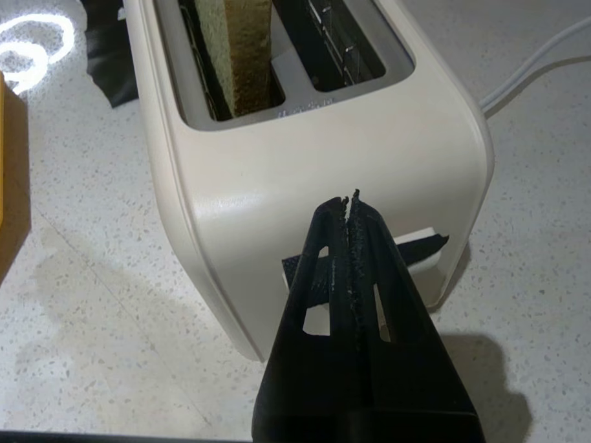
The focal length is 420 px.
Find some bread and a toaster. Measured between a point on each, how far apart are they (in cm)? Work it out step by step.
Bread: at (235, 20), depth: about 15.3 cm
Toaster: at (370, 127), depth: about 14.6 cm
Gap in the image plane: about 6.3 cm
Depth gap = 15.3 - 14.6 = 0.7 cm
Total distance = sqrt(gap in the image plane^2 + depth gap^2) = sqrt(6.3^2 + 0.7^2) = 6.3 cm
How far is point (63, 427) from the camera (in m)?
0.253
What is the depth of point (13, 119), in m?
0.381
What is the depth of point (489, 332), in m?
0.278
